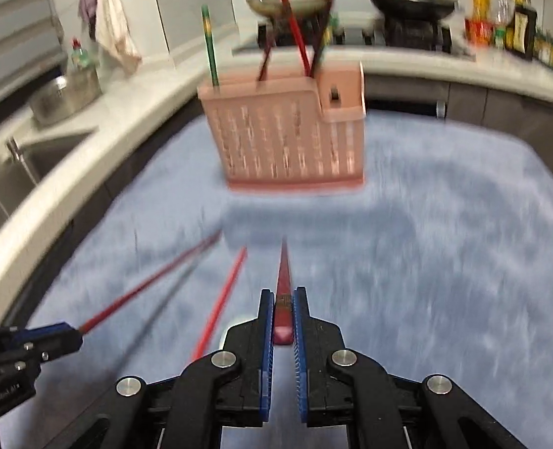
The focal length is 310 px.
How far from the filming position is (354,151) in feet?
1.137

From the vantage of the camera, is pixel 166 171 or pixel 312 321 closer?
pixel 312 321

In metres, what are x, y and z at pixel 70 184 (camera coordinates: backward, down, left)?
(-0.416, -0.065, 0.337)

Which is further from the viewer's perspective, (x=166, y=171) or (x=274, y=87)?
(x=166, y=171)

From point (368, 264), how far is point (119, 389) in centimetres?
25.9

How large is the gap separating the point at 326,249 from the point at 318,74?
206mm

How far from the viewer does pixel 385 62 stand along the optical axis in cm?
68.5

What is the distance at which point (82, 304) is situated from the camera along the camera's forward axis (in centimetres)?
29.1

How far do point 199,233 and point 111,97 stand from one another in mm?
685

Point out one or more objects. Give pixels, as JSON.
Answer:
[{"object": "red chopstick", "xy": [283, 272]}]

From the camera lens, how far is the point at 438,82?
0.686m

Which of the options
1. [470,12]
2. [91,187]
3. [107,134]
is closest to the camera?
[91,187]

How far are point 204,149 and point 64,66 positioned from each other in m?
0.938

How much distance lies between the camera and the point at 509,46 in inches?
30.34

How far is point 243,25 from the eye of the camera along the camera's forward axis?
1.211 meters

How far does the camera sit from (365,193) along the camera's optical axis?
0.367 meters

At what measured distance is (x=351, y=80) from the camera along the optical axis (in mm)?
332

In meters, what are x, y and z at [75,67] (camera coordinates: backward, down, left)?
(-0.818, -0.561, 0.727)
